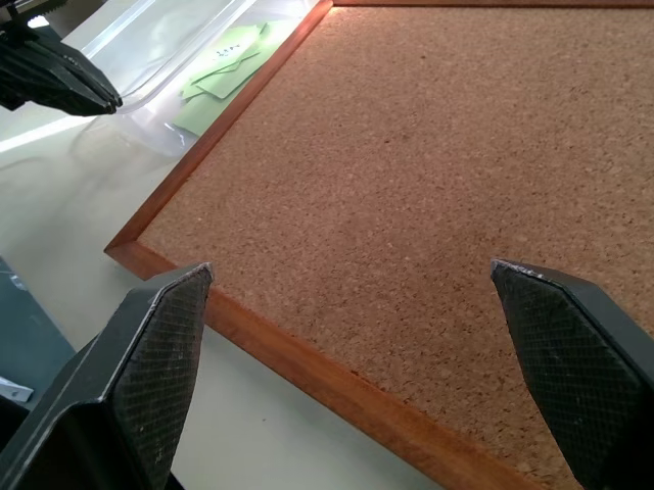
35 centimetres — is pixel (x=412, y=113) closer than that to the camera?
Yep.
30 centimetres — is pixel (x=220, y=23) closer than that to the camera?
Nope.
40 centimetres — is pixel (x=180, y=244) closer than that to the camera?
Yep.
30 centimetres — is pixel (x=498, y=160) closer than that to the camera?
Yep.
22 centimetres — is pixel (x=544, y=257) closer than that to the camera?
Yep.
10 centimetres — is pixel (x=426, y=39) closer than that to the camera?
Nope.
